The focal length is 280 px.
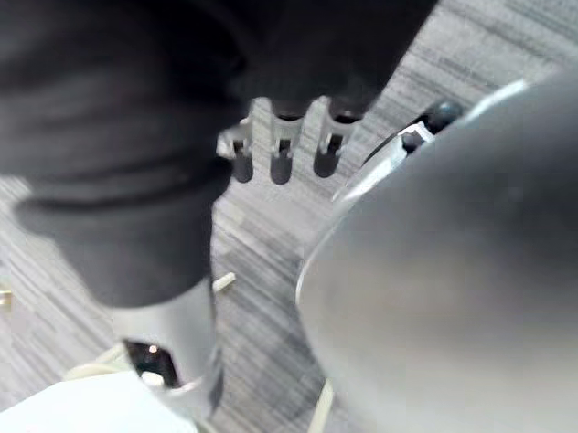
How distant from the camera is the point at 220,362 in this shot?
0.086 meters

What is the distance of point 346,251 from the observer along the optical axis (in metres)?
0.121

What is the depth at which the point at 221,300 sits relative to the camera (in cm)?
75.4

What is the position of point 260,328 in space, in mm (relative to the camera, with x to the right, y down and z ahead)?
(-77, 299, 725)

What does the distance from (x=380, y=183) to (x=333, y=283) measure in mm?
49

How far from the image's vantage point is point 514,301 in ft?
0.254

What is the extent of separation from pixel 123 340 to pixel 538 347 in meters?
0.107

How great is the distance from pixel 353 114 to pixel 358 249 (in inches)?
2.32

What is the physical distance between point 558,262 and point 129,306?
106 mm

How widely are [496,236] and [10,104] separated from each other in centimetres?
11.1

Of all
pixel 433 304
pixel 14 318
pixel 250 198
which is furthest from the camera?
pixel 14 318

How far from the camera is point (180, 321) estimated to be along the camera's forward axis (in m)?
0.064

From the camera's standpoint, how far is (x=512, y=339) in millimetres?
77

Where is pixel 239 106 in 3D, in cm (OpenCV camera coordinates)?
(-1.0, -2.2, 5.5)

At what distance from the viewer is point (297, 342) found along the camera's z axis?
27.30 inches

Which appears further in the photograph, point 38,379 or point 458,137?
point 38,379

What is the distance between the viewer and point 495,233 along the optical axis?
0.271ft

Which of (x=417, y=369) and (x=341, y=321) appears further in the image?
(x=341, y=321)

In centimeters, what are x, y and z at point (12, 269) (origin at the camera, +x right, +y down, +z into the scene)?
(-114.4, 22.1, 109.3)

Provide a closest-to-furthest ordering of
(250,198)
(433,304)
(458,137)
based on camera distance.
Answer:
(458,137) < (433,304) < (250,198)

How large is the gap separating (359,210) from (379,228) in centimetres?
1.3

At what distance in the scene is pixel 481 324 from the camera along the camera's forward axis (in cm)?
8.2

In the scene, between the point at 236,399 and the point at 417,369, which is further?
the point at 236,399
